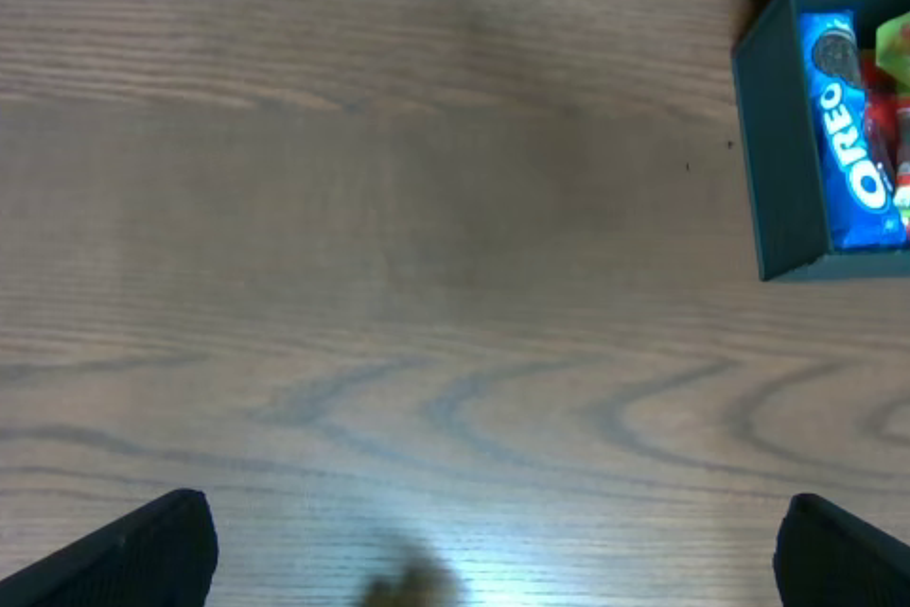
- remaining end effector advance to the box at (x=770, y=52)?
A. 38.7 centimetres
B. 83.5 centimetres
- A.
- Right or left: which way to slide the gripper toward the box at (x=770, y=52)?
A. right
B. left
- A.
